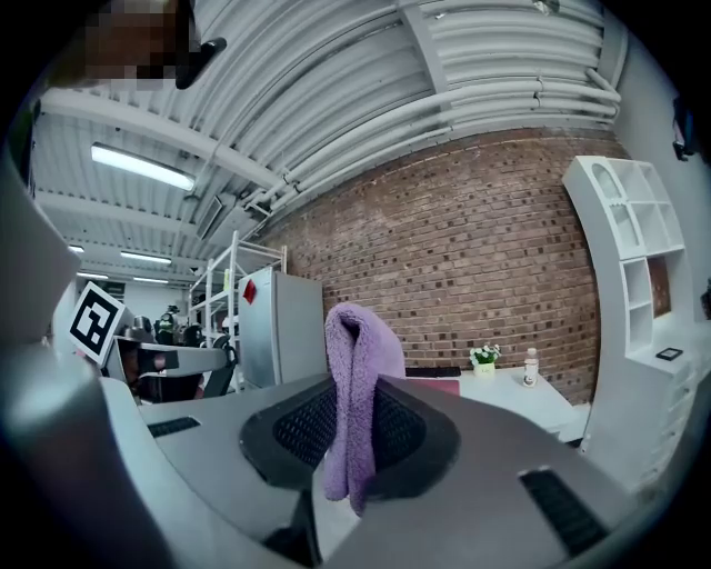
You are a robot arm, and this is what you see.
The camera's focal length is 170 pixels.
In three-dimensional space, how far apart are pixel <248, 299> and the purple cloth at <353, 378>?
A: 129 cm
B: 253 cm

A

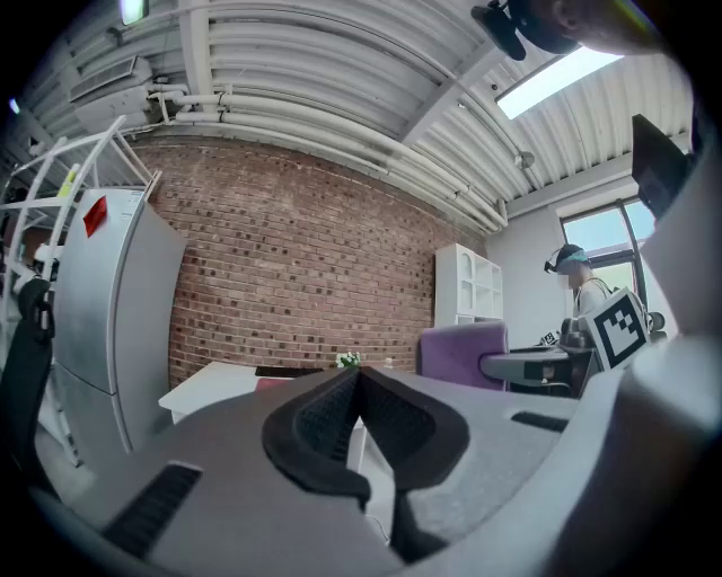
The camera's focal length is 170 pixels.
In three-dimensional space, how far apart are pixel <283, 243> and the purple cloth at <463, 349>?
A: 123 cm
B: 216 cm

A

